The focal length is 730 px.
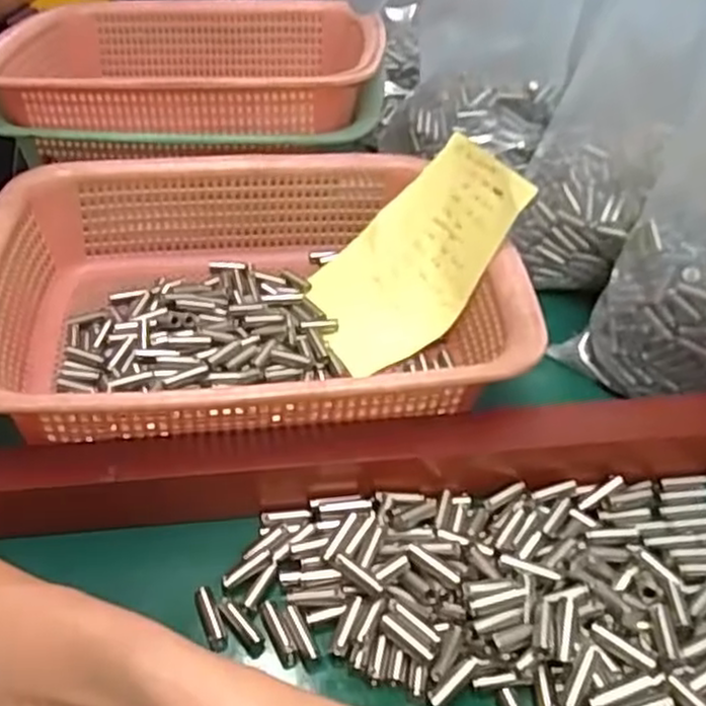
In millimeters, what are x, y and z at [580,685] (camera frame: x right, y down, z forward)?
(87, 128, 309)

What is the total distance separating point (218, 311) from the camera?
44.0 cm

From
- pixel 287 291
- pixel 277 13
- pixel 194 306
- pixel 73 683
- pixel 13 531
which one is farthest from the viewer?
pixel 277 13

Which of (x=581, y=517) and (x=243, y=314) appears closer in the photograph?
(x=581, y=517)

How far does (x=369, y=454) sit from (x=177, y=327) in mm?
143

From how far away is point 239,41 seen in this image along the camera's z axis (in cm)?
64.1

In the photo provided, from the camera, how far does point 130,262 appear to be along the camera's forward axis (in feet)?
1.612

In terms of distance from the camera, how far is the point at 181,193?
0.477 m

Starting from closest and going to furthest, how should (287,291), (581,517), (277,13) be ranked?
(581,517), (287,291), (277,13)

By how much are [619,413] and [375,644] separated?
0.533 ft

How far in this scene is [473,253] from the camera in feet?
1.441

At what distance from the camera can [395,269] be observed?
0.477 metres

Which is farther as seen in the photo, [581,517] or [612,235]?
[612,235]

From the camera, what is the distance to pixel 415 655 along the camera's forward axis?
1.029ft

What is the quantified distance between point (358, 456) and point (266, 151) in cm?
24.4

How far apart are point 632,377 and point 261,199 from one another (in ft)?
0.830

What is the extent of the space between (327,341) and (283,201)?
11.0cm

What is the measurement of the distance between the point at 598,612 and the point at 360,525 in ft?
0.338

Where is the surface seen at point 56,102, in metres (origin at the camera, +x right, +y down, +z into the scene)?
(-0.203, -0.172, 0.471)

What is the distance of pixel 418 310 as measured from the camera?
1.490ft

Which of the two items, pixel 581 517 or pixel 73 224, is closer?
pixel 581 517

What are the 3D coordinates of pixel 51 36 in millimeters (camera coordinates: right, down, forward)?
(-259, -272, 587)

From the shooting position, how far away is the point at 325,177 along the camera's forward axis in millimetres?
492
